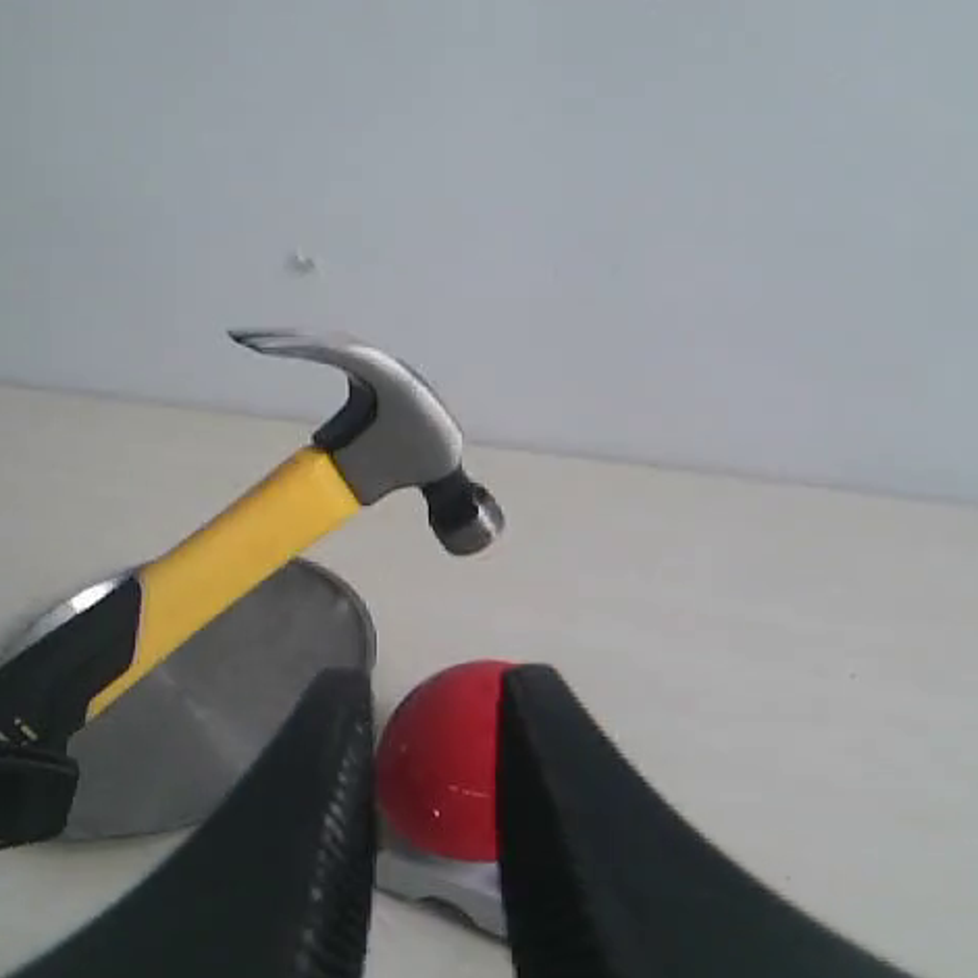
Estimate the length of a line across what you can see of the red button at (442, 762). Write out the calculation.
True span ≈ 8.4 cm
Edges: (439, 902), (445, 671)
Apparent span = √((445 - 439)² + (902 - 671)²) = 231 px
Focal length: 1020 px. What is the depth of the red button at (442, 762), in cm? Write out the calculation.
Depth = focal length · true span / apparent span = 1020 · 8.4 / 231 = 37.1 cm
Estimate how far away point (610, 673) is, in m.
0.507
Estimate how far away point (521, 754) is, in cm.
9.8
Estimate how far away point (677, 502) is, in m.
0.636
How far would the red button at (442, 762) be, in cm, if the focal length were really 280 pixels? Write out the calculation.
Depth = focal length · true span / apparent span = 280 · 8.4 / 231 = 10.2 cm
